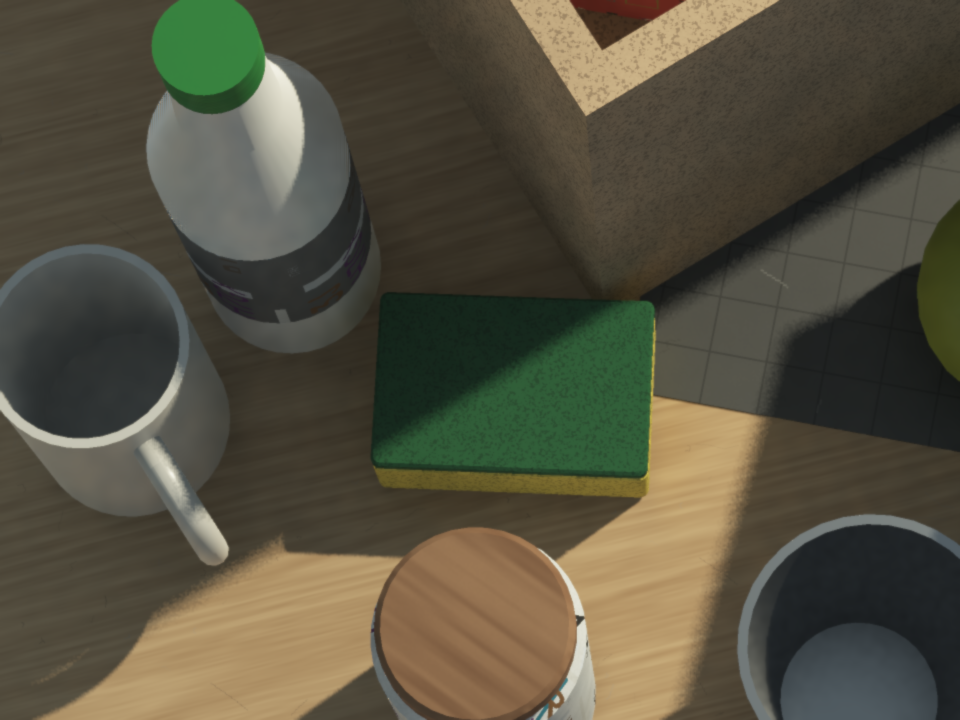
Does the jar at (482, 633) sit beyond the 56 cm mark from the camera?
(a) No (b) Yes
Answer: (b)
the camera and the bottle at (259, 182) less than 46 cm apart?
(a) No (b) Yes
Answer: (a)
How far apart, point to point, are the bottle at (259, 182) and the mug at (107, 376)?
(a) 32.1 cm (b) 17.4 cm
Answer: (b)
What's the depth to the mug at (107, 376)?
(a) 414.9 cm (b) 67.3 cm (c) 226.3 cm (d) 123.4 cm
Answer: (d)
